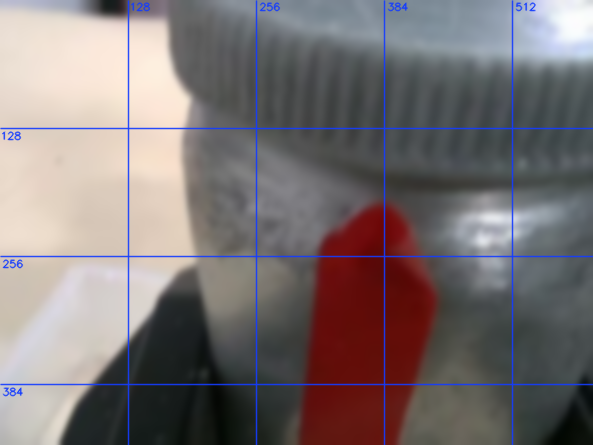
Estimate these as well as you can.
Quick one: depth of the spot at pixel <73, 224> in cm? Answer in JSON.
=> {"answer_cm": 36.5}
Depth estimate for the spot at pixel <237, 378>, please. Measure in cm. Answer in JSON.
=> {"answer_cm": 6.5}
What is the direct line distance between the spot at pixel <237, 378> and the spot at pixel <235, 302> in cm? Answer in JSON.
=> {"answer_cm": 0.9}
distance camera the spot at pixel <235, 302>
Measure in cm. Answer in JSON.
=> {"answer_cm": 6.1}
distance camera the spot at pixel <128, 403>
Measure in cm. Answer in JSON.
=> {"answer_cm": 6.3}
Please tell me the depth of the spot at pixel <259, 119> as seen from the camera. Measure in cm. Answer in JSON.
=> {"answer_cm": 5.4}
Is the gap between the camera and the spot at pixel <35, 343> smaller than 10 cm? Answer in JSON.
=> {"answer": false}
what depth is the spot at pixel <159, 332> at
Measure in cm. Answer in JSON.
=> {"answer_cm": 7.1}
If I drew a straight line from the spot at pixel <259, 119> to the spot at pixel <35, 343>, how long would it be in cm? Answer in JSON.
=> {"answer_cm": 24.4}
